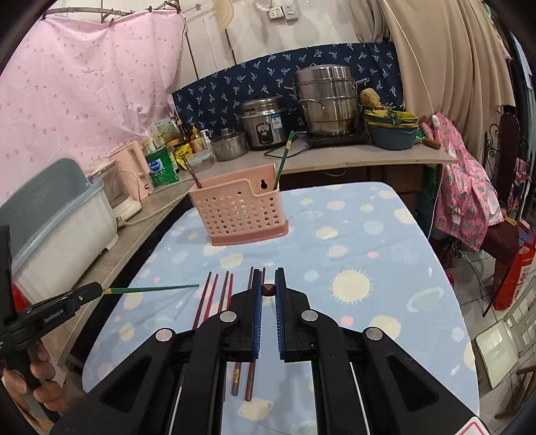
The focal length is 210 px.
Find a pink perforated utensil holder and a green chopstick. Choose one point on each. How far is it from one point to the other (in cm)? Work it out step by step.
Pink perforated utensil holder: pixel (239, 207), depth: about 42.0 cm
Green chopstick: pixel (281, 163), depth: about 41.1 cm
Difference across the image: about 12.5 cm
Depth difference = 42.0 - 41.1 = 0.9 cm
Distance = sqrt(difference across the image^2 + depth difference^2) = sqrt(12.5^2 + 0.9^2) = 12.5 cm
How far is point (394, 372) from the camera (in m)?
0.044
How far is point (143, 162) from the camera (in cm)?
69.6
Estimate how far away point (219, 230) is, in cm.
45.8
